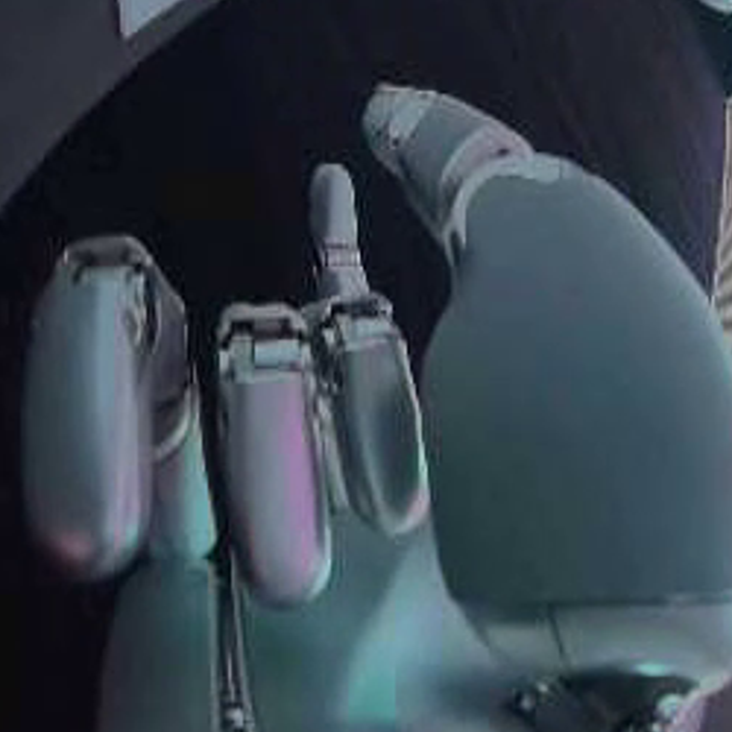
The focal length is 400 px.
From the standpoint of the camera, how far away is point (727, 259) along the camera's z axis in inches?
54.65

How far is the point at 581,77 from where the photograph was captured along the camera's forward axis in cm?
90.3

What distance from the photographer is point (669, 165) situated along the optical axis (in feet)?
3.940

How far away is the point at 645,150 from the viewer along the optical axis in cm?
110.3

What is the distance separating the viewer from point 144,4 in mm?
175

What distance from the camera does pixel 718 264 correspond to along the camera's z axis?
142.0 centimetres

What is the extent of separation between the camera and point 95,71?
0.191 m

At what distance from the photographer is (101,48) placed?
178 mm

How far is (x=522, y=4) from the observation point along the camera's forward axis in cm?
77.1
